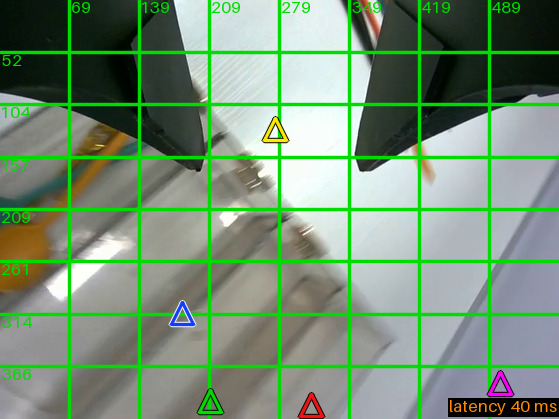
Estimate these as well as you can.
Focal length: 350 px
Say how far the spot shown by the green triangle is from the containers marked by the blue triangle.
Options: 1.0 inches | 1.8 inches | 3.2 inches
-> 3.2 inches
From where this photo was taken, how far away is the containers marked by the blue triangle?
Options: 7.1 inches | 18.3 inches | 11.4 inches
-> 11.4 inches
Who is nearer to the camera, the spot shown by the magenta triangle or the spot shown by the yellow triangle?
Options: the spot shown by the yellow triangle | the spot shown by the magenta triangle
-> the spot shown by the yellow triangle
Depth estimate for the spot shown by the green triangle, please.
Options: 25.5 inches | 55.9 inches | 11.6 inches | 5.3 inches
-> 11.6 inches
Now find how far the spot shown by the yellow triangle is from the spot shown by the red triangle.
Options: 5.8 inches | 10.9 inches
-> 10.9 inches
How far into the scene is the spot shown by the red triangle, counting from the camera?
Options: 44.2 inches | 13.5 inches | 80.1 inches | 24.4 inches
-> 13.5 inches
